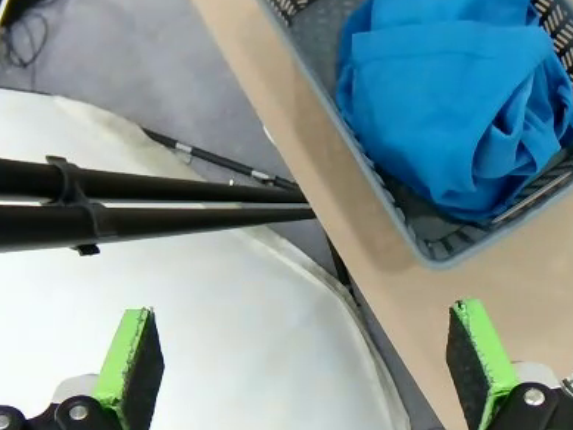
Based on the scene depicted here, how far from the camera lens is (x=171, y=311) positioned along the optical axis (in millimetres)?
788

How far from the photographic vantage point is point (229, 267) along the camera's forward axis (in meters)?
1.067

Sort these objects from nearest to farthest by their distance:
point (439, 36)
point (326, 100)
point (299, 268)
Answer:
point (439, 36) → point (326, 100) → point (299, 268)

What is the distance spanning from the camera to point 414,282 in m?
0.522

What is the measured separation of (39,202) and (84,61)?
4.778 ft

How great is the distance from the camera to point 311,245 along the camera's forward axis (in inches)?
59.94

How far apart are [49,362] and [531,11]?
1.995ft

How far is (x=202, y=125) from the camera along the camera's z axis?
1.521m

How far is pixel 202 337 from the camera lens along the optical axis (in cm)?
77.4

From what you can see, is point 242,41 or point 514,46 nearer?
point 514,46

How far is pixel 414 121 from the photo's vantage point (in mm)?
389

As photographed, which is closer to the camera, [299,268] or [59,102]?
[299,268]

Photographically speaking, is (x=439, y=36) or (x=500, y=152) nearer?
(x=500, y=152)

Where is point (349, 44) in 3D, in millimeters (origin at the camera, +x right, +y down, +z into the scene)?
(61, -166, 504)

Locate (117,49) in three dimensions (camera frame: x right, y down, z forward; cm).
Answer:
(-54.0, -50.8, 157.3)

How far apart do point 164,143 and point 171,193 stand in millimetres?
1056

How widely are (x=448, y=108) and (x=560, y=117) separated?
11.4 centimetres

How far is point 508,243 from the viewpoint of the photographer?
502 mm

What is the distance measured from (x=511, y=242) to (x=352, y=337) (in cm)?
79.0

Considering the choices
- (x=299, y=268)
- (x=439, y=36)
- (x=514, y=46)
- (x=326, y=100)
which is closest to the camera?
(x=514, y=46)

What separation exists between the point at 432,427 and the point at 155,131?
1178 mm

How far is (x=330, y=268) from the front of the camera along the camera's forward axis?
1496 millimetres

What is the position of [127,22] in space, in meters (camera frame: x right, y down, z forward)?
(-0.511, -0.592, 1.564)
